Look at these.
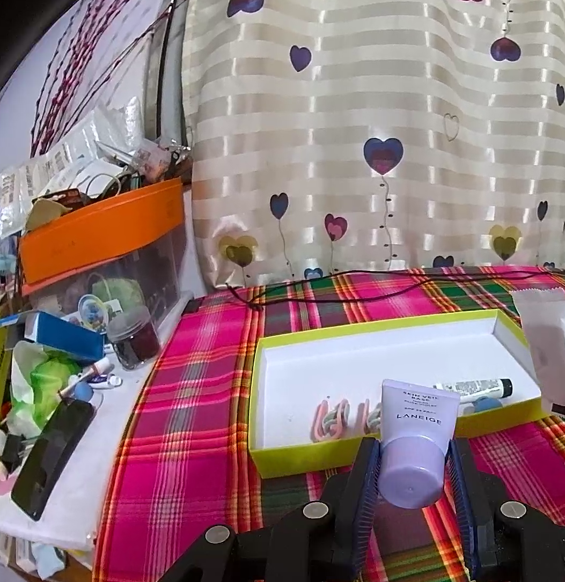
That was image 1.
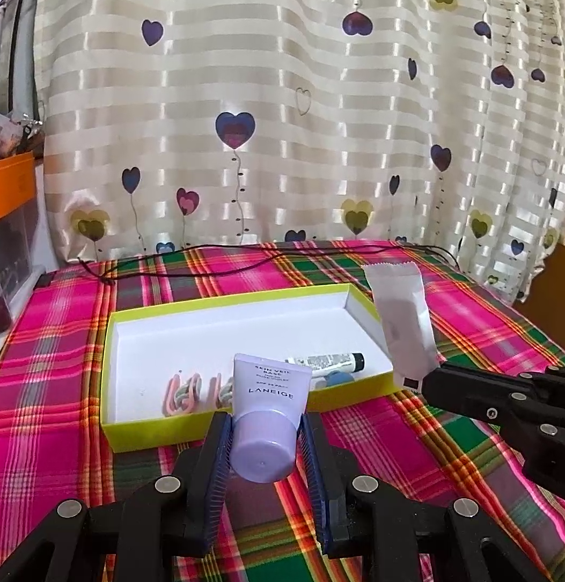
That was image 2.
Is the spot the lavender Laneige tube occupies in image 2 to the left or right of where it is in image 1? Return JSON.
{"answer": "left"}
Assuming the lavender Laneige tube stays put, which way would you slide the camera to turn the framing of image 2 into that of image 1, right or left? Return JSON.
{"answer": "left"}
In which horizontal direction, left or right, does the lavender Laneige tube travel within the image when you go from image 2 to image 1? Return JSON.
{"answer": "right"}
